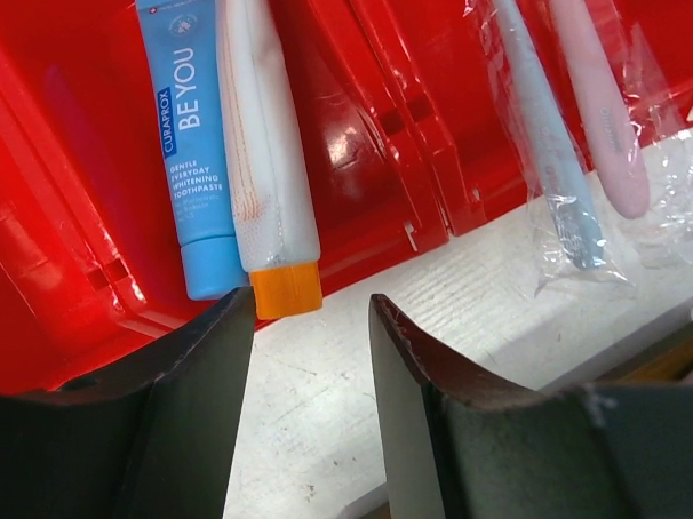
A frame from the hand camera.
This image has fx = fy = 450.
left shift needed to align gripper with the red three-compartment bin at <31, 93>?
Yes

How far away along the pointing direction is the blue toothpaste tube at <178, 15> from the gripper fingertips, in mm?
Approx. 123 mm

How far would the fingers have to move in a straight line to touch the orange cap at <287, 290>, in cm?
Approx. 1.9 cm

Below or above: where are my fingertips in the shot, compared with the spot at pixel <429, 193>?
Below

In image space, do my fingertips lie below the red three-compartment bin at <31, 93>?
Yes

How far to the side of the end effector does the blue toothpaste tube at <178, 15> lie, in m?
0.061 m to the left

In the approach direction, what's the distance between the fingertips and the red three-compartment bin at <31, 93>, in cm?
Approx. 5.7 cm

